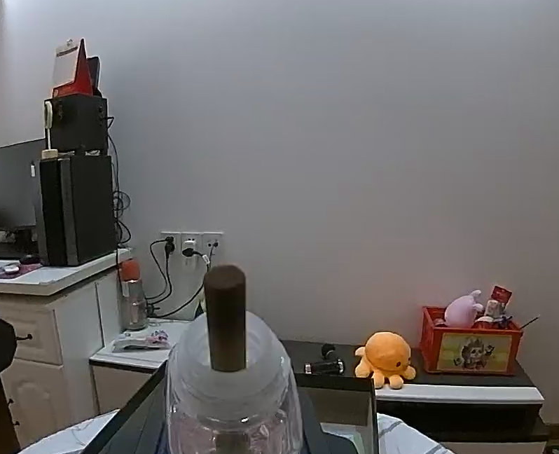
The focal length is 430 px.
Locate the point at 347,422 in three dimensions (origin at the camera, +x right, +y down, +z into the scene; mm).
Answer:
(89, 235, 488)

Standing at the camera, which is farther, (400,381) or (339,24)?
(339,24)

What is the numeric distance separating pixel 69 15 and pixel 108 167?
754mm

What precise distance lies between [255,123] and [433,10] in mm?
777

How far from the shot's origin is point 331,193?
146.0 cm

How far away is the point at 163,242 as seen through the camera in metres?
1.556

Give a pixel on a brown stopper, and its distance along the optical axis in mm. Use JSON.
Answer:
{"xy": [225, 318], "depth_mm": 76}

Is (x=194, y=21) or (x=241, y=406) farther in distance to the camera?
(x=194, y=21)

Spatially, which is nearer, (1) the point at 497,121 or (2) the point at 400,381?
(2) the point at 400,381

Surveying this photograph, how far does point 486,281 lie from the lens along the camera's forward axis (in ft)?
4.641

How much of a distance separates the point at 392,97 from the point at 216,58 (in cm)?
62.4

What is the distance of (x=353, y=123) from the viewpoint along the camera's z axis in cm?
142.2

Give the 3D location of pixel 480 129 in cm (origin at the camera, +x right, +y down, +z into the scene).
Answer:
(69.5, -35.3, 136.1)

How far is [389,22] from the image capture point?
1.363m

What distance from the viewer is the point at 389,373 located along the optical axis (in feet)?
3.933

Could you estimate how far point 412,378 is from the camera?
1.212m

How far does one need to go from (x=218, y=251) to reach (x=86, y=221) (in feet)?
1.574

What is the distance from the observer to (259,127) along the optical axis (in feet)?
4.826
